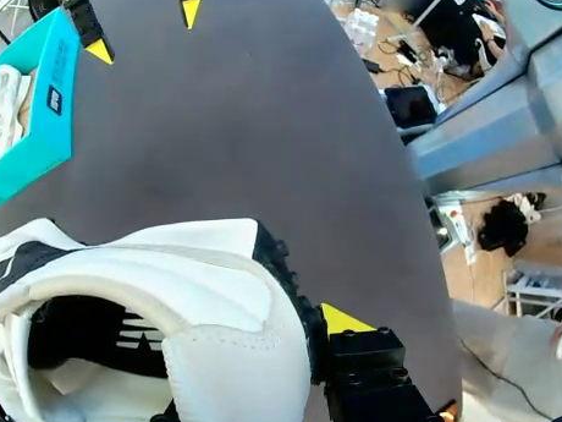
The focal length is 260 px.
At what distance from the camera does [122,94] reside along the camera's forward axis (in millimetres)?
412

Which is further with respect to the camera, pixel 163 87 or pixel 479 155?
pixel 479 155

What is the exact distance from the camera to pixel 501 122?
42.0 cm

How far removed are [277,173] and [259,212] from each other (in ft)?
0.240

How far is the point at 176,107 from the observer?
42.4 cm

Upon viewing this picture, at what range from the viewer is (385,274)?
0.439 m

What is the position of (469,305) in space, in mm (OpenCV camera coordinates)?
(706, 364, 740)

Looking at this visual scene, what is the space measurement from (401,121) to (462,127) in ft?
1.274

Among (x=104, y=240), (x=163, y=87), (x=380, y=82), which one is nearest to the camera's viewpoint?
(x=104, y=240)

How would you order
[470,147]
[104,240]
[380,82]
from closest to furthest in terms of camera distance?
[104,240] < [470,147] < [380,82]

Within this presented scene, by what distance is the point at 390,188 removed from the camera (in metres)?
0.458

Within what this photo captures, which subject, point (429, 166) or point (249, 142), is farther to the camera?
point (429, 166)

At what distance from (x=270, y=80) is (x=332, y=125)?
0.149 meters

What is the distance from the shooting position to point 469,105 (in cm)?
56.2

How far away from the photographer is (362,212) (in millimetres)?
446

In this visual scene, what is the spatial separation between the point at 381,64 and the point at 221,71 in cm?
136.0

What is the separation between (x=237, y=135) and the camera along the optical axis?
433 mm

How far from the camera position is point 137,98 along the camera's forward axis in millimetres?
416

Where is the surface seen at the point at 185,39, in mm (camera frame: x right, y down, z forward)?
(-214, -365, 441)

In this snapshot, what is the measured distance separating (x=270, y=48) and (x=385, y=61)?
1.303 meters

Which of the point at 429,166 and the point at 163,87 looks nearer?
the point at 163,87

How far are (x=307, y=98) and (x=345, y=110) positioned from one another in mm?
78

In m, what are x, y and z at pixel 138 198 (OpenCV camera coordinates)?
(-0.246, -0.020, 0.398)
